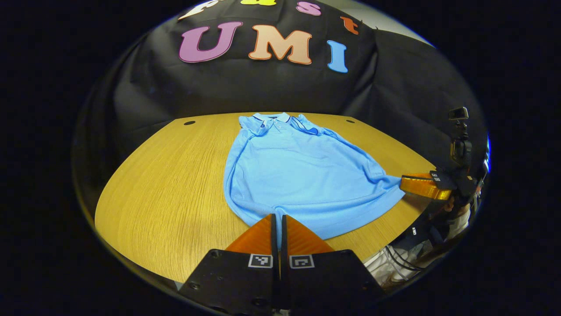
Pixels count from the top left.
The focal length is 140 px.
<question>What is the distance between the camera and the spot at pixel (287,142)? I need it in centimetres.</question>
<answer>37 centimetres</answer>
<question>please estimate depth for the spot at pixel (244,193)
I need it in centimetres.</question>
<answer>20 centimetres</answer>
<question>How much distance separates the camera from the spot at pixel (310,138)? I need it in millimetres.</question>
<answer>402 millimetres</answer>
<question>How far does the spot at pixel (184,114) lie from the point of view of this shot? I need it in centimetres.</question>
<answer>58 centimetres</answer>
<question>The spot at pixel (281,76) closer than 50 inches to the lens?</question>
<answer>Yes</answer>
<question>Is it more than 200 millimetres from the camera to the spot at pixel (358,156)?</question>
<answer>Yes</answer>
